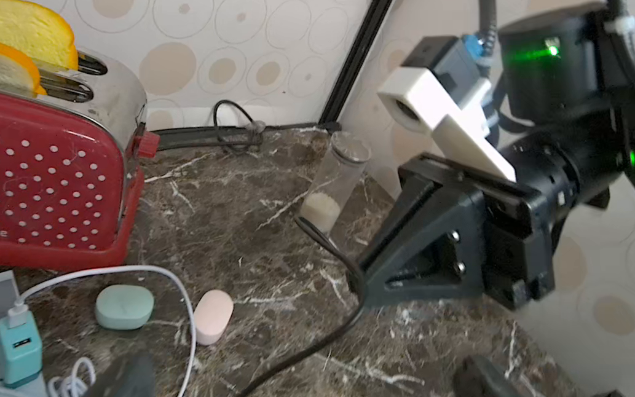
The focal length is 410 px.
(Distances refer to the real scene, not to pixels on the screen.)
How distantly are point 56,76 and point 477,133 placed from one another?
0.414 m

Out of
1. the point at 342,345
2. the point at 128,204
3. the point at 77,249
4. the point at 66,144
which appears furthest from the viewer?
the point at 342,345

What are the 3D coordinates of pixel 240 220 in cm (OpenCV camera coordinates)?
(-12.3, 3.0, 66.0)

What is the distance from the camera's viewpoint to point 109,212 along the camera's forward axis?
44.8 cm

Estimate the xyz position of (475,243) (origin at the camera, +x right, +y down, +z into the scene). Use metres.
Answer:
(0.093, 0.023, 0.255)

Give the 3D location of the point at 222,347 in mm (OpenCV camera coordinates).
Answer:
(-113, 160, 504)

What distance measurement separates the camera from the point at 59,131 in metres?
0.377

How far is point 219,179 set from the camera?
0.708 meters

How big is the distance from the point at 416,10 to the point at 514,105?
0.650 meters

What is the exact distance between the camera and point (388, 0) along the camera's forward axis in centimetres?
86.5

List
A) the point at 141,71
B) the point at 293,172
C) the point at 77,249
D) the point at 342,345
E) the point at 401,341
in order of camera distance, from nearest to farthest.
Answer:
the point at 77,249
the point at 342,345
the point at 401,341
the point at 141,71
the point at 293,172

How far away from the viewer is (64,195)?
1.362 feet

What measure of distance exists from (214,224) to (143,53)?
29.6 cm

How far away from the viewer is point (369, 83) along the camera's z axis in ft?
3.153

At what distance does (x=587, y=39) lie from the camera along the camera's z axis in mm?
242

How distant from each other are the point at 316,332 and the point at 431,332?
0.192 metres

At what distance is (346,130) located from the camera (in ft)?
3.375

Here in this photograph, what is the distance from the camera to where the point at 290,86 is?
3.025ft

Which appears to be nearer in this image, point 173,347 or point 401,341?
point 173,347

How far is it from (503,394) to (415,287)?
0.589ft

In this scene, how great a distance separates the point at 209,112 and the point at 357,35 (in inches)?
14.87

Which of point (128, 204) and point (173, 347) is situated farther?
point (128, 204)

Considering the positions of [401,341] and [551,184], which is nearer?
[551,184]
